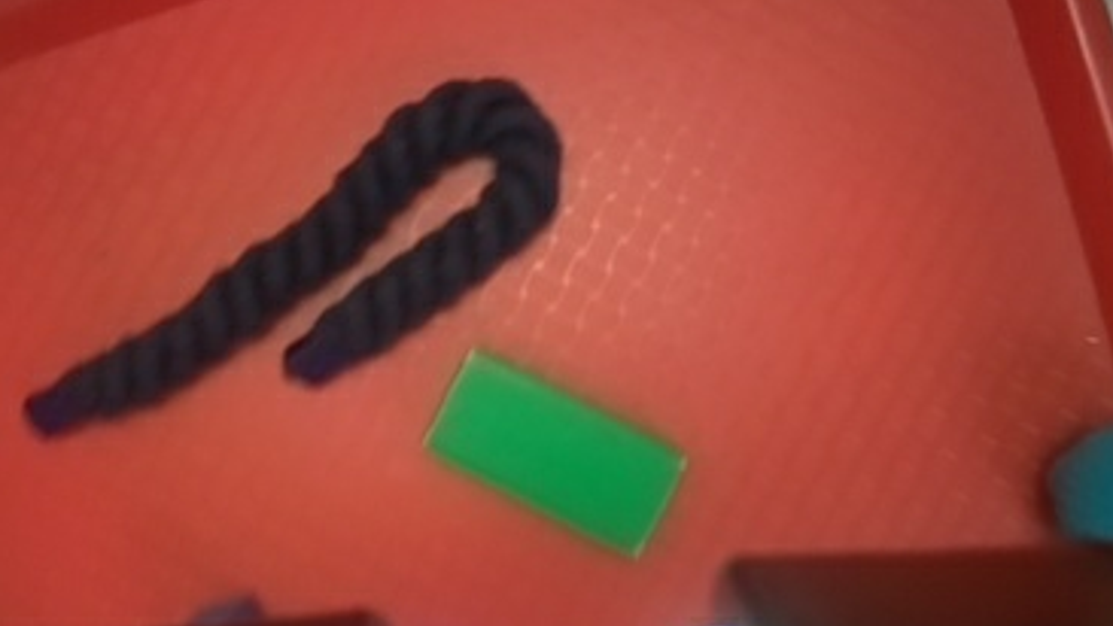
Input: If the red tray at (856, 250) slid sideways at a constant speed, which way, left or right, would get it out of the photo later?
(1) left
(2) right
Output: 1
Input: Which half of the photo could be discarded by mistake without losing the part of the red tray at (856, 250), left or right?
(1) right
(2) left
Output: 2
